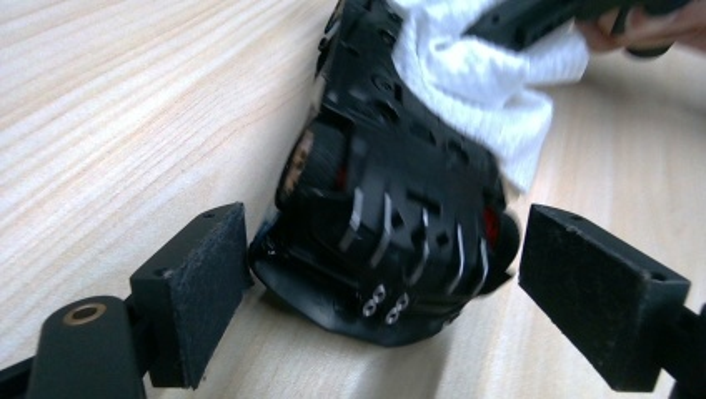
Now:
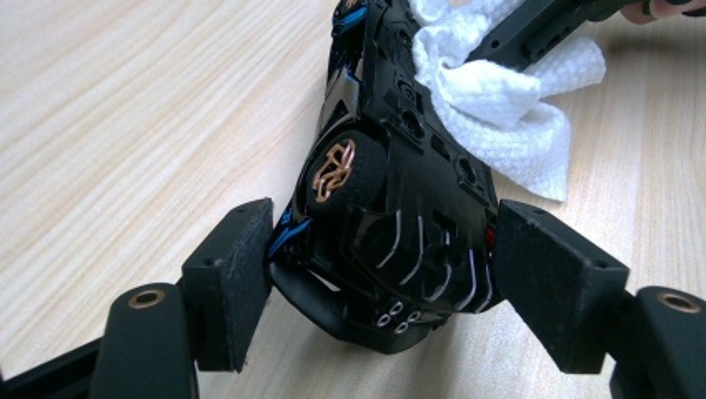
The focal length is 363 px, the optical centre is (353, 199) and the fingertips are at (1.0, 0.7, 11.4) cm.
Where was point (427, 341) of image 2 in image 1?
[436, 337]
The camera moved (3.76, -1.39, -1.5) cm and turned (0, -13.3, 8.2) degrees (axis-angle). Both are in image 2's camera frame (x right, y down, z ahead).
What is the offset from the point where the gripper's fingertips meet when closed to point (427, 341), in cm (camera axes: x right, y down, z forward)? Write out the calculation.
Same point in image 1: (436, 337)
Lens distortion: small
Corrected for the turn = (436, 337) rotated by (0, 13.3, -8.2) degrees = (553, 329)
Parallax in x = 553 − 427 = 126 px
Pixels from centre = 553 − 353 = 200 px
Depth = (focal length × move right − pixels from centre × move ahead) ÷ parallax = (363 × 3.76 − 200 × (-1.5)) ÷ 126 = (1364.88 − (-300)) ÷ 126 = 1664.88 ÷ 126 = 13.2 cm
Right of the camera = (x − centre x) × depth ÷ focal length = (427 − 353) × 13.2 ÷ 363 = 2.7 cm
Down from the camera = (y − centre y) × depth ÷ focal length = (341 − 199) × 13.2 ÷ 363 = 5.2 cm
From the fingertips = (right, down, depth) − fingertips = (2.7, 5.2, 13.2) − (1.0, 0.7, 11.4) = (1.7, 4.5, 1.8) cm
Would closing now pinch that exact spot? no
